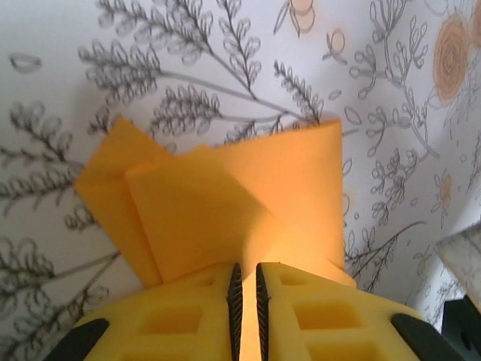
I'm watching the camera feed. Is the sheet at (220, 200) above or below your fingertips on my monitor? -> In the image, the sheet at (220, 200) is above the fingertips.
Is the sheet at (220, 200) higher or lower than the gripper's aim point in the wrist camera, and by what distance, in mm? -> A correction of 22 millimeters up.
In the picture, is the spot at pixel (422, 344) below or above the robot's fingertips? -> In the picture, the spot at pixel (422, 344) is below the robot's fingertips.
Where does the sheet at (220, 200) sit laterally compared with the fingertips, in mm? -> 7 millimeters left, approximately.
